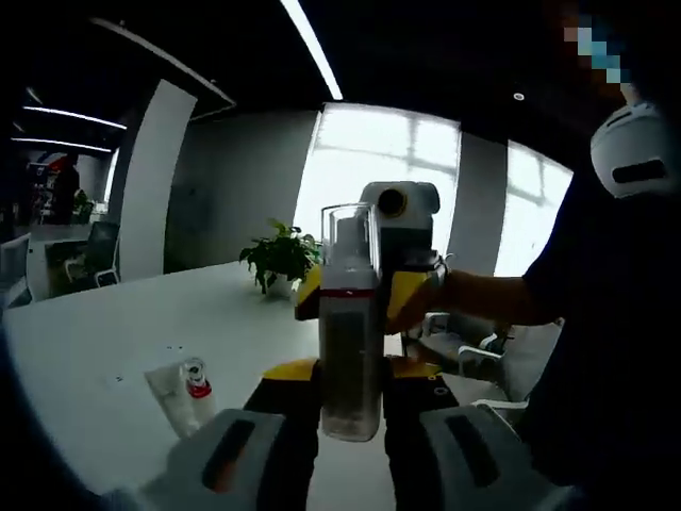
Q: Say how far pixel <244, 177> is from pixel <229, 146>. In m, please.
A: 0.621 meters
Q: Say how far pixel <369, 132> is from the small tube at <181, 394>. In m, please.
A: 2.776 meters
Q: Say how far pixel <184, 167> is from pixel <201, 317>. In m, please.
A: 3.411 meters
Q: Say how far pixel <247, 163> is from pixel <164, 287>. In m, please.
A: 2.341 meters
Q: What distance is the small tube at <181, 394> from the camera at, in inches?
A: 8.2 inches
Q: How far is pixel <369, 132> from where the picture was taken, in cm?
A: 237.2 centimeters
